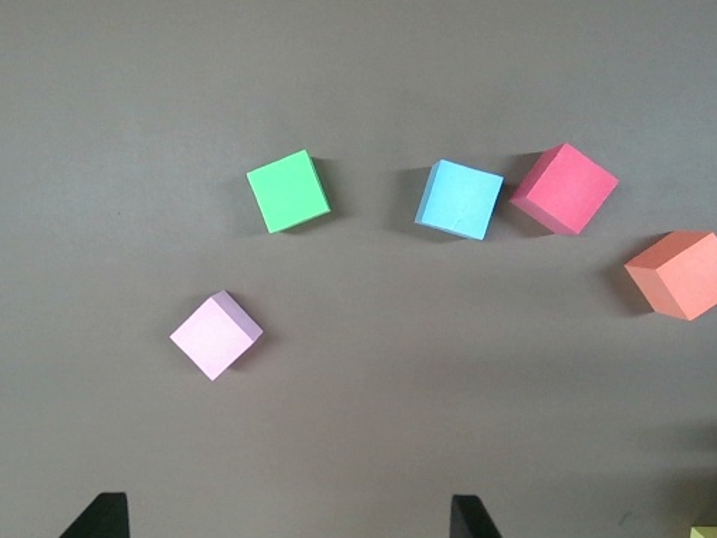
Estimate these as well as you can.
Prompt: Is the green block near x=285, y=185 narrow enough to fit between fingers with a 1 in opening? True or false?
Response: false

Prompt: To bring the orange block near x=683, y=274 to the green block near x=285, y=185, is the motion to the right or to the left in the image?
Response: left

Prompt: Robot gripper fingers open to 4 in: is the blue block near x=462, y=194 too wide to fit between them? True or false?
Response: false

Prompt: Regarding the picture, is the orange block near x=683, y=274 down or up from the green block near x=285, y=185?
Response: down

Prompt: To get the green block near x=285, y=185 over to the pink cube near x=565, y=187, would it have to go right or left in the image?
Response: right

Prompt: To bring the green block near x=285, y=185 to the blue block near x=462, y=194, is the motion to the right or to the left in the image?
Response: right

